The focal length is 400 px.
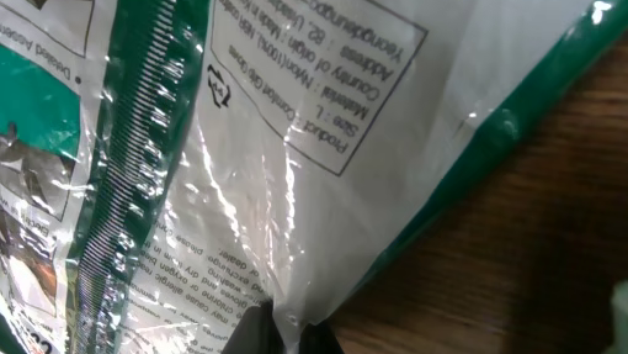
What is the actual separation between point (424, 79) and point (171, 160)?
56 mm

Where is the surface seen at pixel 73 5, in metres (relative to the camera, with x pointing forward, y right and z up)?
(0.076, -0.048, 0.034)

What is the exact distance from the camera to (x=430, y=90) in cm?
6.5

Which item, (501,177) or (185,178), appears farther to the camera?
(185,178)

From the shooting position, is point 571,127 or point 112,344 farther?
point 112,344

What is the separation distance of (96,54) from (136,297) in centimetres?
6.6

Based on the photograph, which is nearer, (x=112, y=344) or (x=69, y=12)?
(x=69, y=12)

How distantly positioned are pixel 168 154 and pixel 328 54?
0.145 ft

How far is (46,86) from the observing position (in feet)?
0.28

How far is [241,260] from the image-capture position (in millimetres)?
92

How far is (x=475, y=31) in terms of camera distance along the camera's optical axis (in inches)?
2.36

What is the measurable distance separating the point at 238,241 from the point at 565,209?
63 mm

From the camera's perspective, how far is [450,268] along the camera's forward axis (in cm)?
7.7

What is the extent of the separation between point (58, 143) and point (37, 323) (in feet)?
0.26

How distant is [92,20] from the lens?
0.250 feet

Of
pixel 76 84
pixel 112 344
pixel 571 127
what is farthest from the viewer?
pixel 112 344

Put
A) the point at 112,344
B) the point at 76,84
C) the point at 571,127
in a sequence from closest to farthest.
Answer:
1. the point at 571,127
2. the point at 76,84
3. the point at 112,344

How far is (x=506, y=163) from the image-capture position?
6.7 cm

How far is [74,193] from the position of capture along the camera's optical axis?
9.8 cm

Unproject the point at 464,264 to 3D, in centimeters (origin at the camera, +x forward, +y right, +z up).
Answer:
(7.6, 2.8, -1.6)

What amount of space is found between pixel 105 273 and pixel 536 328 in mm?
105

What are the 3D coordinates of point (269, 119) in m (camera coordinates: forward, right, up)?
(0.074, -0.009, 0.011)

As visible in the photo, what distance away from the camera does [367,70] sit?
2.58 inches
